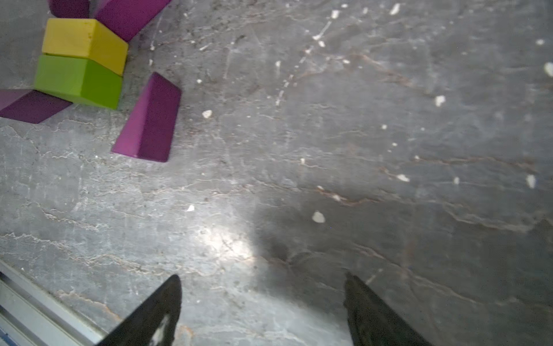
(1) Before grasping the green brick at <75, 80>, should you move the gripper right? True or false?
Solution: False
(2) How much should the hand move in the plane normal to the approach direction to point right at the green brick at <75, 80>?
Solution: 15.2 centimeters left; 8.1 centimeters up
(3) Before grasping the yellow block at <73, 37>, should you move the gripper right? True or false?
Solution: False
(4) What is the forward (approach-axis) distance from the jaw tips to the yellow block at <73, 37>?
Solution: 12.1 centimeters
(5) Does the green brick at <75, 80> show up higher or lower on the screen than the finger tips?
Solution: Higher
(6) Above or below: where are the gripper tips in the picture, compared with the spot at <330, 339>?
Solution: Above
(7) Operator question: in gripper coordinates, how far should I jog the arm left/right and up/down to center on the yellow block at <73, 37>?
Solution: 15.7 centimeters left; 10.9 centimeters up
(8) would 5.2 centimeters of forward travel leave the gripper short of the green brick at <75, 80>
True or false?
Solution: True
